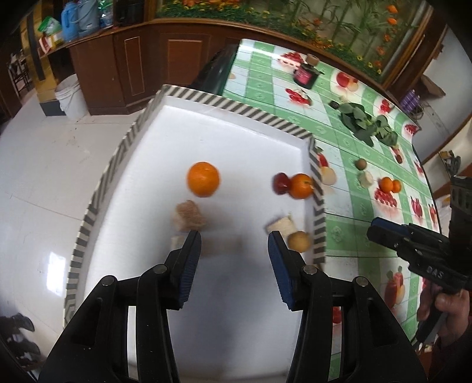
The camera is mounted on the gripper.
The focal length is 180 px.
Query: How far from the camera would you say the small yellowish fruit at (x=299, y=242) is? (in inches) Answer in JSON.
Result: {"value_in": 7.0}
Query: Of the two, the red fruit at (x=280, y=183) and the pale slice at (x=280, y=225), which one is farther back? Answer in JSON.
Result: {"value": "red fruit"}
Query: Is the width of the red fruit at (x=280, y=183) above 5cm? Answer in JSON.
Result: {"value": false}
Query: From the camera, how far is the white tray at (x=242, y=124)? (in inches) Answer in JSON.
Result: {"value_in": 9.6}
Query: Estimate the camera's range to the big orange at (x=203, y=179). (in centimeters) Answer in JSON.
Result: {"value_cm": 16.7}
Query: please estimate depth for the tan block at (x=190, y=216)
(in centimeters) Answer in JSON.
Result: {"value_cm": 15.9}
